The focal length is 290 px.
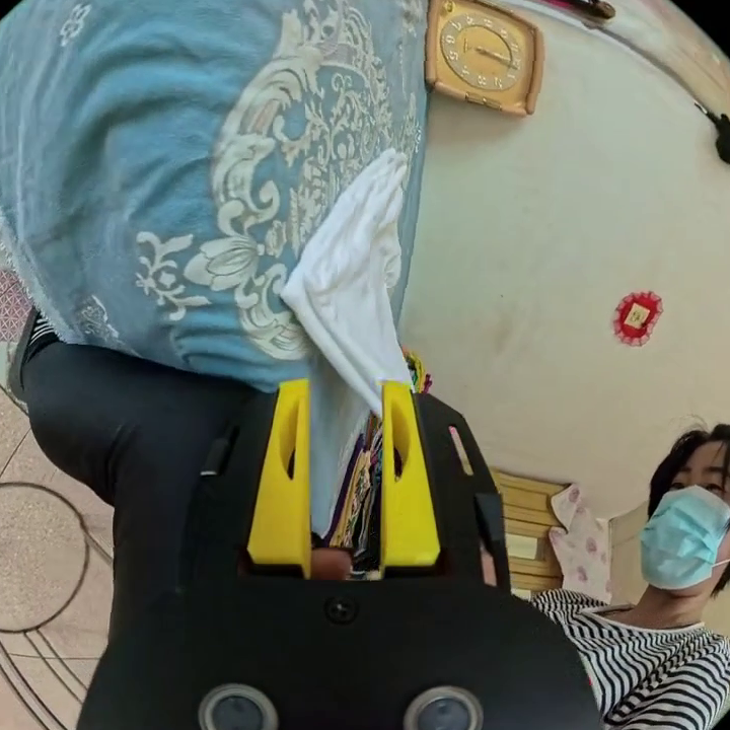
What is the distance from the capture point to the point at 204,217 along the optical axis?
0.445 feet

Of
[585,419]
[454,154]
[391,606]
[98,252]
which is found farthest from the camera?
[585,419]

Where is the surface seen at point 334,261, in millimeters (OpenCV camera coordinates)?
(-28, -98, 258)

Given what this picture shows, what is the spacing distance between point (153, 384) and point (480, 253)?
1367 millimetres

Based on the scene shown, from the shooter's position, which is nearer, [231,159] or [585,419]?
[231,159]

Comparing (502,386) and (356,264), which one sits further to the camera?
(502,386)

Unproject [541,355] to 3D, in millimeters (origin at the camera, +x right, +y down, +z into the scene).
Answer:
(1033, -76, 1503)

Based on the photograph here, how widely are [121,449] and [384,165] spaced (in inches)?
20.64

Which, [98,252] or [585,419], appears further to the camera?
[585,419]

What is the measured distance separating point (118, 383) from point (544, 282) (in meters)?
1.574

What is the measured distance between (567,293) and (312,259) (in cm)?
147.5

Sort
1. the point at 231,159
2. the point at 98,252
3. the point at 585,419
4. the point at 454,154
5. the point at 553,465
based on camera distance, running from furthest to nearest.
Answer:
the point at 553,465
the point at 585,419
the point at 454,154
the point at 98,252
the point at 231,159

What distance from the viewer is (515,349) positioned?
1.530 m

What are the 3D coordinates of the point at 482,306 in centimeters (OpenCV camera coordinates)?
(61.3, -31.1, 142.7)

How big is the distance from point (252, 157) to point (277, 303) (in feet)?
0.350

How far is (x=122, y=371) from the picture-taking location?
239 mm

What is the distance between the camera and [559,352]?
4.752ft

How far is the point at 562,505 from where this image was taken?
2074 millimetres

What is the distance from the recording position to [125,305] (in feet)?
0.600

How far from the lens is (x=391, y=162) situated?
0.442 metres

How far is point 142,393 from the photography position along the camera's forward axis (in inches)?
8.59

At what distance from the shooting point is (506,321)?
4.719 feet

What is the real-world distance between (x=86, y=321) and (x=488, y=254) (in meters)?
1.422
